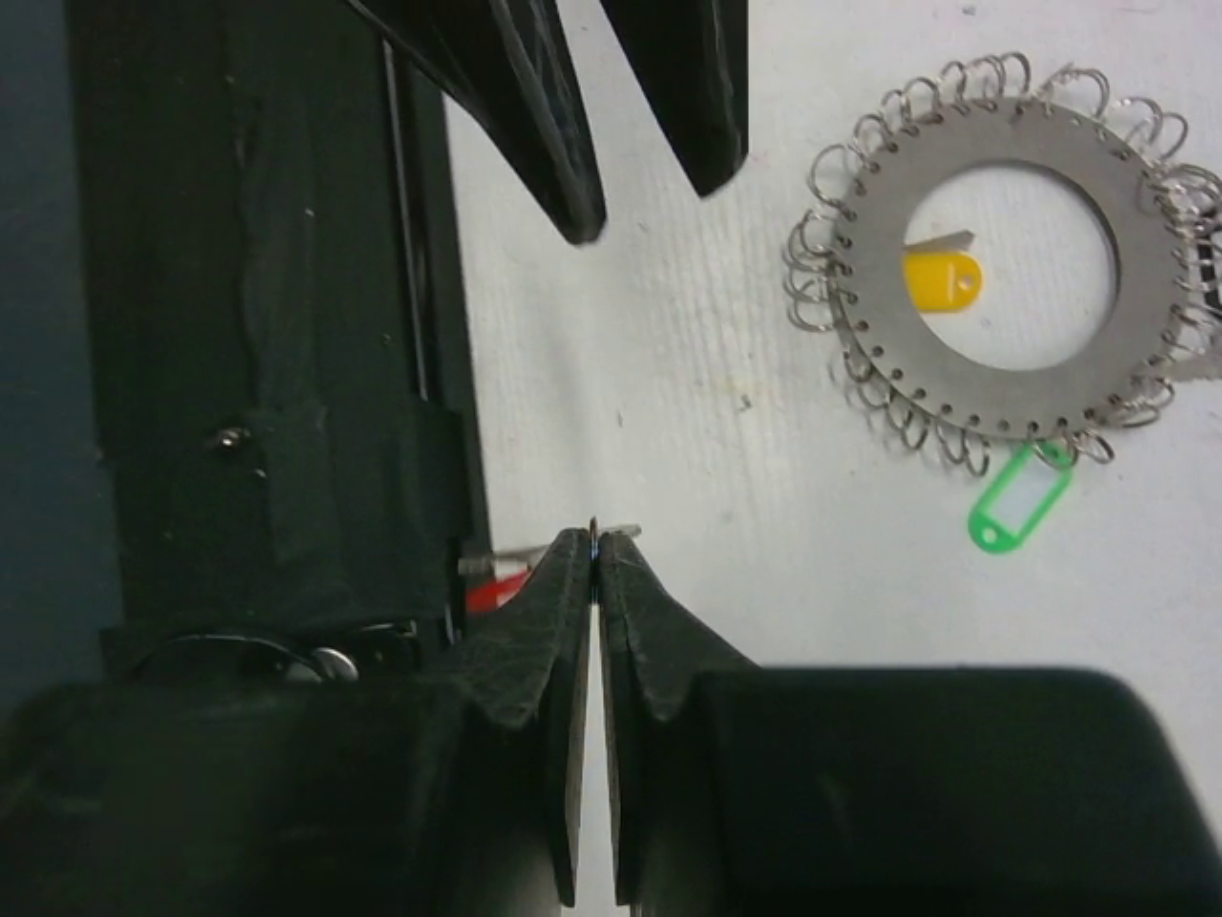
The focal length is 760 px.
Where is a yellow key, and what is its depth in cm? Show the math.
Position in the image: (944, 281)
Edge pixels: (907, 282), (982, 282)
Size in pixels = 982 - 907 = 75 px
Real size ≈ 3.1 cm
Depth = focal length · real size / size in pixels = 760 · 3.1 / 75 = 31.4 cm
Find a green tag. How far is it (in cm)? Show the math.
Position in the image: (1028, 486)
Edge pixels: (980, 547), (1060, 447)
Size in pixels = √((1060 - 980)² + (547 - 447)²) = 128 px
Real size ≈ 4.9 cm
Depth = focal length · real size / size in pixels = 760 · 4.9 / 128 = 29.1 cm
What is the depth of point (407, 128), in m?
0.313
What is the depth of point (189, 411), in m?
0.304
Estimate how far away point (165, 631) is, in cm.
29.8
